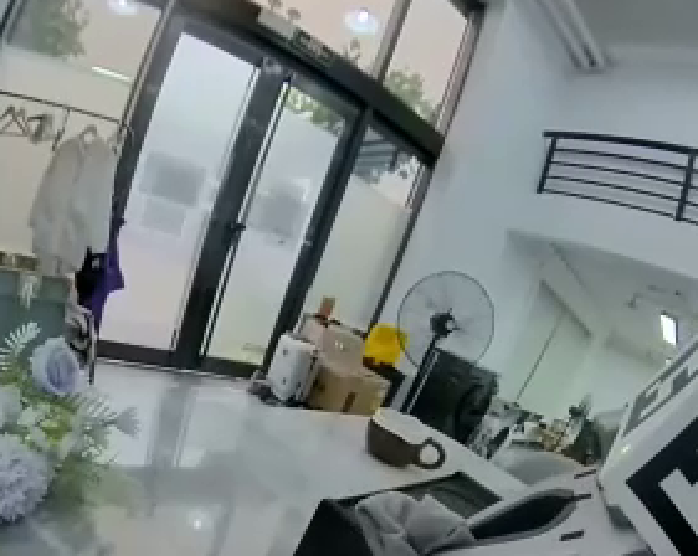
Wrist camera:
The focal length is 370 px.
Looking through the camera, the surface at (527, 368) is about 17.3 feet away.
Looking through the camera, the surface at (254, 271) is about 9.7 feet away.
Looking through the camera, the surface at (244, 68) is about 8.8 feet away.
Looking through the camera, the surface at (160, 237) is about 8.1 feet away.
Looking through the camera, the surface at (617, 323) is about 18.4 feet away.
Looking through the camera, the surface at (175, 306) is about 8.5 feet away.
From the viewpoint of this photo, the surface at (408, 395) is 10.0 feet away.
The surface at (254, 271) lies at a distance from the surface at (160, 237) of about 2.5 feet.
